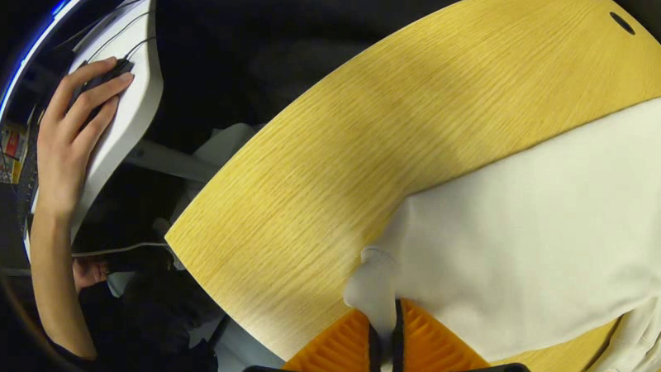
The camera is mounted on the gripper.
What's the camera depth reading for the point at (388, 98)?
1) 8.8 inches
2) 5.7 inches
2) 5.7 inches
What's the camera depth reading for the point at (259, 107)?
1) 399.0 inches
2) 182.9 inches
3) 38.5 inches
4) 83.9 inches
3) 38.5 inches
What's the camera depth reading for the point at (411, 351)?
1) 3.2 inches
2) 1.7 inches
1) 3.2 inches
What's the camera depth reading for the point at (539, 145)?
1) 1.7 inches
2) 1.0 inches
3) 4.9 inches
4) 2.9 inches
3) 4.9 inches
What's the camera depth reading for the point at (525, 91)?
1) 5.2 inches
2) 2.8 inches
1) 5.2 inches
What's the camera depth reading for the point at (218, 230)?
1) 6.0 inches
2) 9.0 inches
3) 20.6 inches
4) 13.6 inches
1) 6.0 inches
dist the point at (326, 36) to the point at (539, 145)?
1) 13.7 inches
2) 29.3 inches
2) 29.3 inches
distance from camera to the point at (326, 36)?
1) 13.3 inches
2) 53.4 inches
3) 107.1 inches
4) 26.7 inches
4) 26.7 inches
